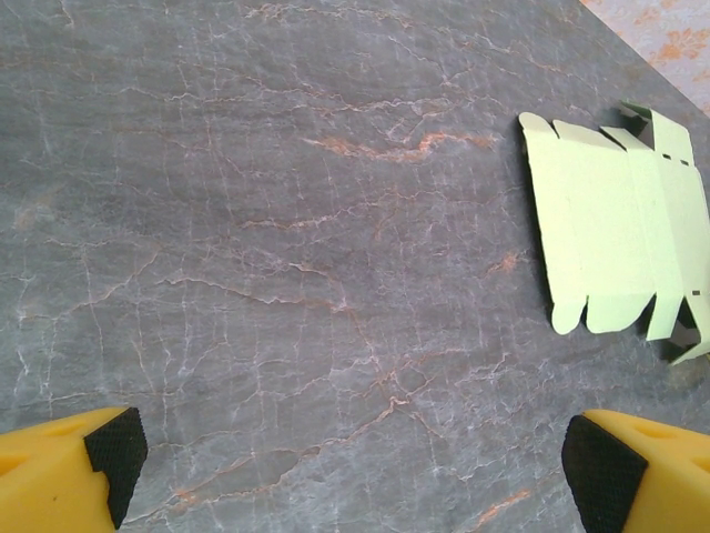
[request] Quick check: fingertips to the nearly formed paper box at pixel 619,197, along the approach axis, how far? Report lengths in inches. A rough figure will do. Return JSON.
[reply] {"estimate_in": 13}
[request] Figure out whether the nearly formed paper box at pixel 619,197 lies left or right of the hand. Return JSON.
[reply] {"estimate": "right"}
